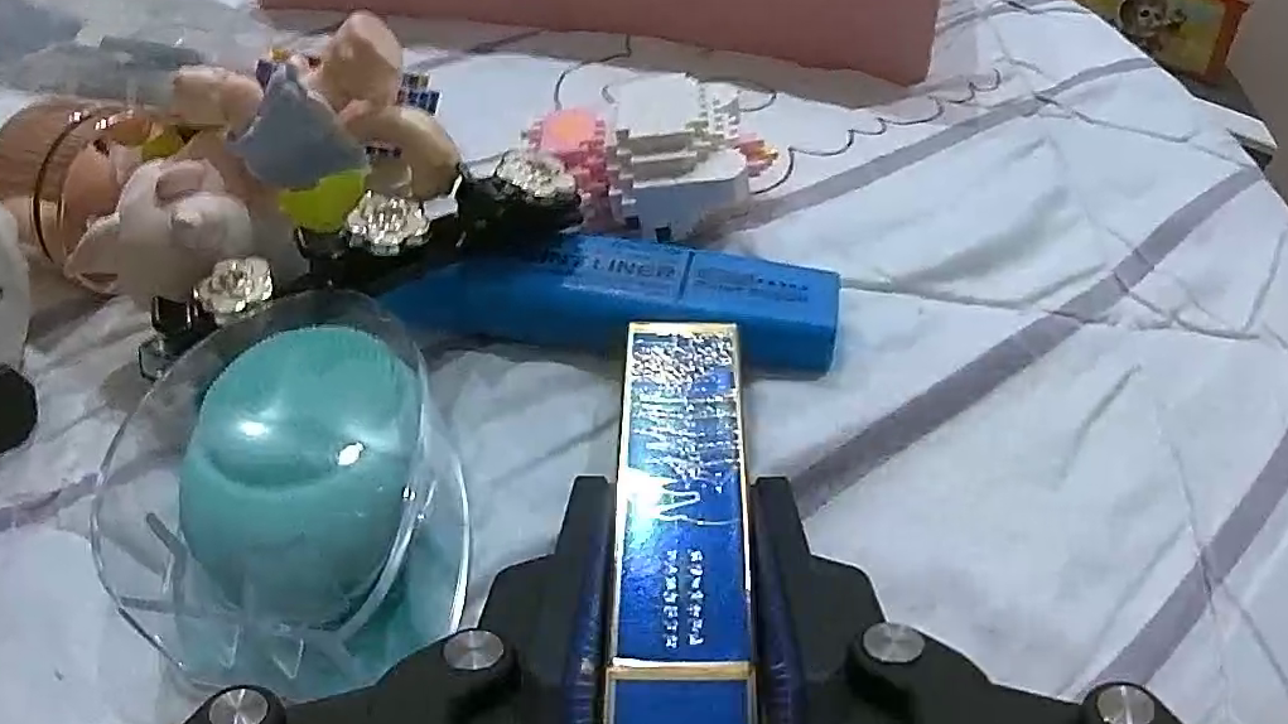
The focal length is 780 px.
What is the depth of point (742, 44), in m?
0.242
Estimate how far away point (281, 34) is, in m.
0.263
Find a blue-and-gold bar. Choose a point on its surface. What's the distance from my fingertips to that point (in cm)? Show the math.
Where the fingertips would meet: pixel (681, 522), depth ≈ 12.9 cm
Blue-and-gold bar: pixel (679, 722), depth ≈ 8.0 cm
Forward = object depth - fingertip depth = 8.0 - 12.9 = -4.9 cm
Right of the fingertips ≈ -0.1 cm
Down from the fingertips ≈ 1.1 cm
Straight-line distance = √(forward² + right² + down²) = √((-4.9)² + (-0.1)² + 1.1²) = 5.0 cm
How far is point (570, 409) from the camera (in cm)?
13.7
